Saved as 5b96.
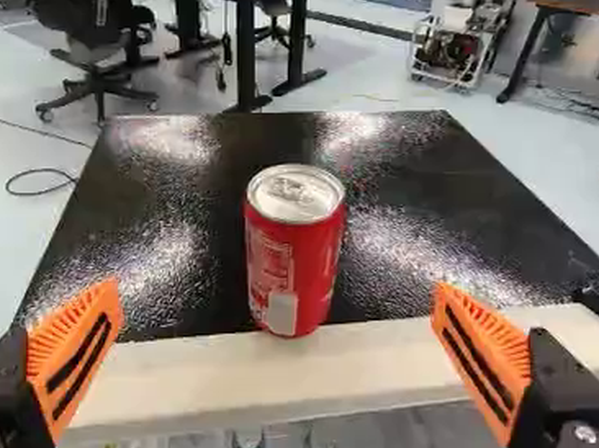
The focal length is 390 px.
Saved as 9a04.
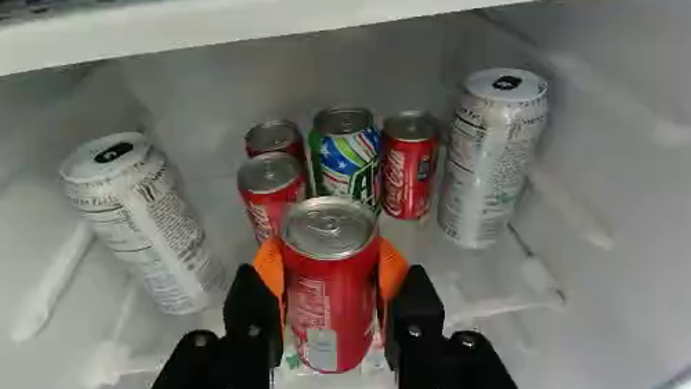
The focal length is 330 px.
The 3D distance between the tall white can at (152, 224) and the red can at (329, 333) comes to 144 millimeters.
